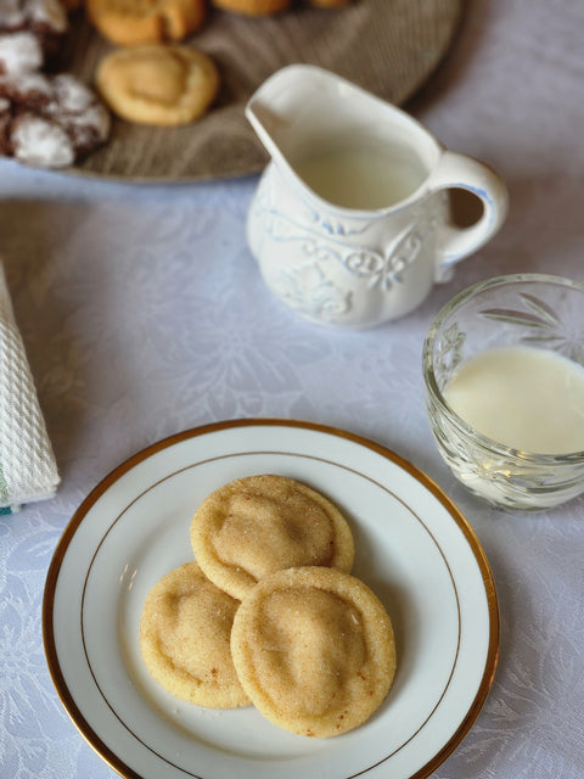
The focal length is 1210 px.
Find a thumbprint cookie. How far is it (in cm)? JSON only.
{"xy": [267, 532], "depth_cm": 45.4}
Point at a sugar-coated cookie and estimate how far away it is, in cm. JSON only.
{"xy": [314, 650], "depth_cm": 42.5}
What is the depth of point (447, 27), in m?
0.67
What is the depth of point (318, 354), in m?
0.55
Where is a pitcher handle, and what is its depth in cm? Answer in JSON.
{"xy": [487, 222], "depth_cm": 50.9}
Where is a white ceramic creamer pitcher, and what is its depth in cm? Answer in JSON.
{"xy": [355, 201], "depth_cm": 53.3}
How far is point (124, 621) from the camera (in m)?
0.45
